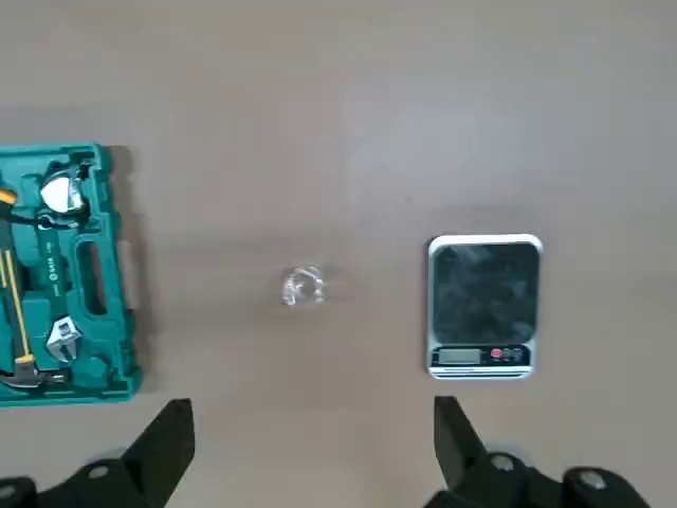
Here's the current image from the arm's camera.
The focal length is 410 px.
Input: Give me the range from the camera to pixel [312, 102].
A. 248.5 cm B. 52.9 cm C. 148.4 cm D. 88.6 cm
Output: B
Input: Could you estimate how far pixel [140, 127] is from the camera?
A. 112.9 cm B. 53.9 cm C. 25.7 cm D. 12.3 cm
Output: B
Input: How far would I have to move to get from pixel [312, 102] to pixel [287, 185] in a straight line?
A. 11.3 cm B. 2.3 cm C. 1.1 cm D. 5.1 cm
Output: A
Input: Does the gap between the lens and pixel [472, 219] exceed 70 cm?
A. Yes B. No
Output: B
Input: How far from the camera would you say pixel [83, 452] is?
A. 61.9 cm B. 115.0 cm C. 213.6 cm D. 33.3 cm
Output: A
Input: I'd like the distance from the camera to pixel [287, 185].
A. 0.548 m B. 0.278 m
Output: A
